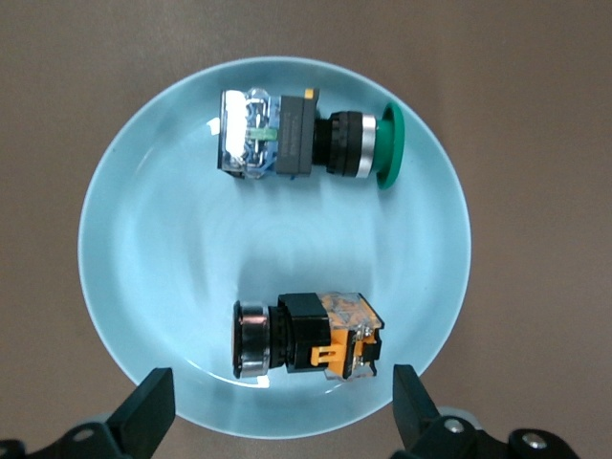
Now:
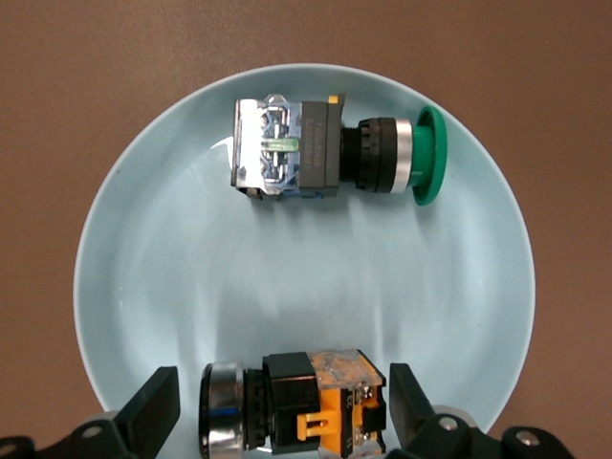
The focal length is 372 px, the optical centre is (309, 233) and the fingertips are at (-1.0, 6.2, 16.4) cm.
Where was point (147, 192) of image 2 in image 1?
[140, 167]
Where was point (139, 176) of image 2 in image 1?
[133, 152]
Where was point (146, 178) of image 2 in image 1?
[139, 155]
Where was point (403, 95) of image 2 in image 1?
[370, 89]
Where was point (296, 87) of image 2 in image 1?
[276, 77]
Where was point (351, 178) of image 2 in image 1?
[322, 162]
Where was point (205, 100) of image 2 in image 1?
[193, 86]
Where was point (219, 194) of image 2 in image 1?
[205, 170]
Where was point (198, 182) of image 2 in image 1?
[186, 158]
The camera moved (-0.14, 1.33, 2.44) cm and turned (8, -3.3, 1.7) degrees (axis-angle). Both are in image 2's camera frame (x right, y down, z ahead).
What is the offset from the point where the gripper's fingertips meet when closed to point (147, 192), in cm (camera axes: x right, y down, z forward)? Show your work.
Match in image 1: (140, 167)
Lens distortion: small
With the camera's turn undone = (140, 167) rotated by (-8, 3.3, -1.7) degrees = (166, 225)
Parallax in y = 225 - 192 = 33 px
Pixels from centre = 225 - 233 = -8 px
Depth = (focal length * move down - pixels from centre * move ahead) / parallax = (372 * 1.33 - (-8) * 2.44) / 33 = (494.76 - (-19.52)) / 33 = 514.28 / 33 = 15.6 cm
Right of the camera = (x - centre x) * depth / focal length = (147 - 309) * 15.6 / 372 = -6.8 cm
Down from the camera = (y - centre y) * depth / focal length = (192 - 233) * 15.6 / 372 = -1.7 cm
From the fingertips = (right, down, depth) - fingertips = (-6.8, -1.7, 15.6) - (-1.0, 6.2, 16.4) = (-5.8, -7.9, -0.8) cm
Would closing now pinch that exact spot? no
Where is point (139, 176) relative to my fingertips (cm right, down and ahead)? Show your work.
Match in image 1: (133, 152)
Lens distortion: small
With the camera's turn undone = (133, 152) rotated by (-8, 3.3, -1.7) degrees = (160, 211)
Parallax in y = 211 - 176 = 35 px
Pixels from centre = 211 - 233 = -22 px
Depth = (focal length * move down - pixels from centre * move ahead) / parallax = (372 * 1.33 - (-22) * 2.44) / 35 = (494.76 - (-53.68)) / 35 = 548.44 / 35 = 15.7 cm
Right of the camera = (x - centre x) * depth / focal length = (139 - 309) * 15.7 / 372 = -7.2 cm
Down from the camera = (y - centre y) * depth / focal length = (176 - 233) * 15.7 / 372 = -2.4 cm
From the fingertips = (right, down, depth) - fingertips = (-7.2, -2.4, 15.7) - (-1.0, 6.2, 16.4) = (-6.2, -8.6, -0.7) cm
Would closing now pinch that exact spot? no
